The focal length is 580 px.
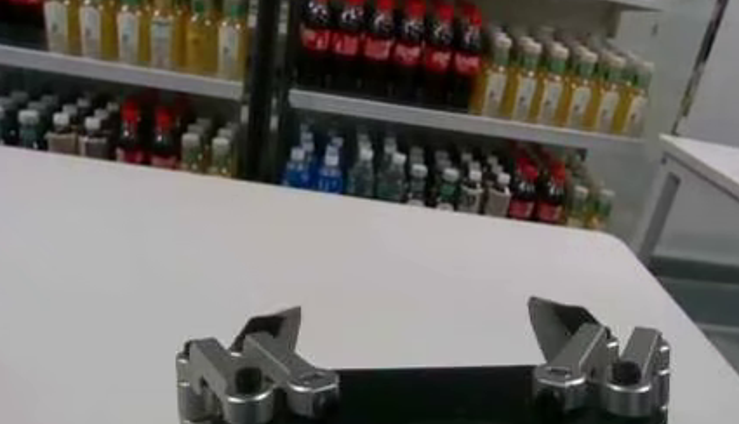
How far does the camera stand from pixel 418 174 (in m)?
1.418

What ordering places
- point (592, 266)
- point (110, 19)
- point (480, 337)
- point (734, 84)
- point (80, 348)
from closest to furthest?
point (80, 348) < point (480, 337) < point (592, 266) < point (110, 19) < point (734, 84)

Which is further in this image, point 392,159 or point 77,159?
point 392,159

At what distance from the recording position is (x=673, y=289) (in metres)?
2.229

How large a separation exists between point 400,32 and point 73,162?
2.831 ft

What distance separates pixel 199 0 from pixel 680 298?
2.006m

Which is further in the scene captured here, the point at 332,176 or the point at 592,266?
the point at 332,176

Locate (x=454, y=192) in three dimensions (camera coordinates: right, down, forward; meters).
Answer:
(0.216, -0.051, 1.438)

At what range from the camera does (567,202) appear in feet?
4.803

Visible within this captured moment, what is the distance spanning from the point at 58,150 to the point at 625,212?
1.457 meters

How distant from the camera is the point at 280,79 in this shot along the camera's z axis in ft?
4.106

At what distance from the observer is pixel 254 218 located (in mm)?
583

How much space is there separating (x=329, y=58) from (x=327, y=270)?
905 mm

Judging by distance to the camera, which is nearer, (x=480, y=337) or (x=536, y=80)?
(x=480, y=337)

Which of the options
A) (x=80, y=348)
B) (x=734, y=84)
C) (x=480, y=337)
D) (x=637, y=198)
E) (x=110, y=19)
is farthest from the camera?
(x=734, y=84)

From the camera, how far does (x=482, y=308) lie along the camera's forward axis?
503mm

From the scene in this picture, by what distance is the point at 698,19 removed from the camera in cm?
124.2

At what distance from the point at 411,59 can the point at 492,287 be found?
2.929 ft

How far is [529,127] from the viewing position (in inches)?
53.59

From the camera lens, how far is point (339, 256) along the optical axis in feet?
1.785

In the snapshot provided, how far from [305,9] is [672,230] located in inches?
67.97

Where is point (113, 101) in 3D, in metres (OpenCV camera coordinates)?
(-0.655, -0.285, 1.510)

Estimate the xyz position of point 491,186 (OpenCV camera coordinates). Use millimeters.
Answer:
(309, -64, 1438)
